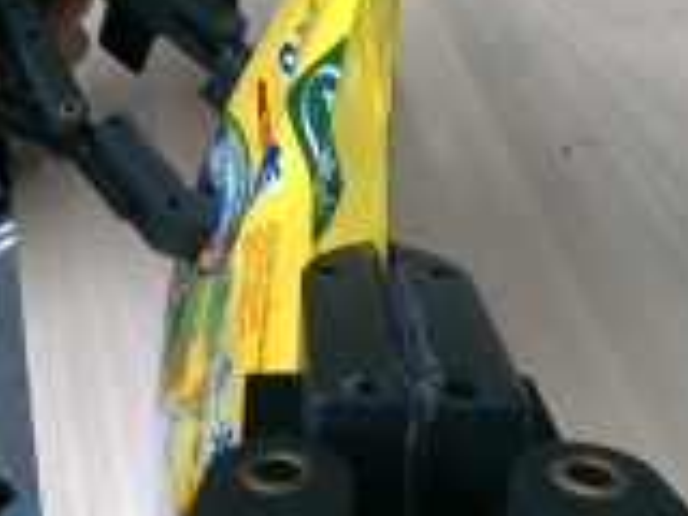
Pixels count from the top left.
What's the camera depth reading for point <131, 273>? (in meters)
0.337
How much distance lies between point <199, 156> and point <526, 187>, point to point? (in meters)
0.127
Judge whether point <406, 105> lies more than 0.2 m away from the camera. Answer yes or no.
Yes.
